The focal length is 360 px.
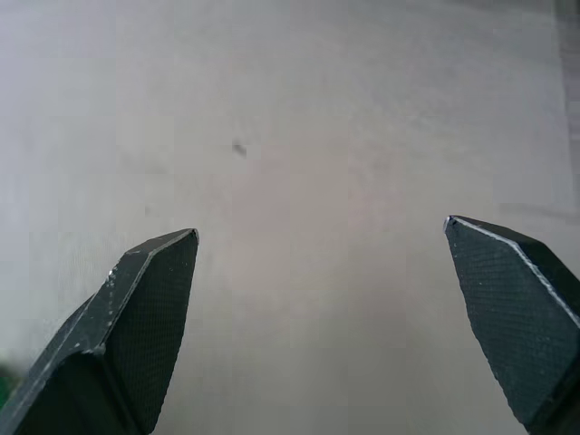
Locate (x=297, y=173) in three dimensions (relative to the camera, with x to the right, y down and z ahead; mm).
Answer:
(4, -22, 170)

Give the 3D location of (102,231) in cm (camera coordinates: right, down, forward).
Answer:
(-7.4, 0.5, 14.0)

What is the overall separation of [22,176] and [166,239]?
4.50 inches

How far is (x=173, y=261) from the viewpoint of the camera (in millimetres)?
83

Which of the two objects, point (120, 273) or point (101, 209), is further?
point (101, 209)

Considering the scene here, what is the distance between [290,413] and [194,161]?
116mm

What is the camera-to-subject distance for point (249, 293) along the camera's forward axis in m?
0.127

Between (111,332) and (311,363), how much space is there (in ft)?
0.231

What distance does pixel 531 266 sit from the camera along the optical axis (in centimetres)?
6.6

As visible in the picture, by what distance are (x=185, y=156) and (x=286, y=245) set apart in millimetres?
70

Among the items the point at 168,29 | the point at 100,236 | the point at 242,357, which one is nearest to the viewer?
the point at 242,357

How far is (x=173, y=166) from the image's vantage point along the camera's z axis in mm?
166

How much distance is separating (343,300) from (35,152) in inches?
6.15

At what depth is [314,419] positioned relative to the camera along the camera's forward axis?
0.328ft

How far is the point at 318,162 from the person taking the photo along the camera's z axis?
0.575 feet

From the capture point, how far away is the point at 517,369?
0.070m

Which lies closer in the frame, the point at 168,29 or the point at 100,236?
the point at 100,236

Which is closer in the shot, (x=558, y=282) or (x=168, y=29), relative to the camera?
(x=558, y=282)

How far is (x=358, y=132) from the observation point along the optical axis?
19.3cm

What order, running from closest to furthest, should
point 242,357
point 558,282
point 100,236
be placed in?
point 558,282, point 242,357, point 100,236

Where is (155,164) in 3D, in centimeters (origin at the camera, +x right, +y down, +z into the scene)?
(-6.3, -2.5, 16.6)

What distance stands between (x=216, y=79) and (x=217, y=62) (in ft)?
0.068

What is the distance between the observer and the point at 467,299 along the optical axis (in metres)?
0.090
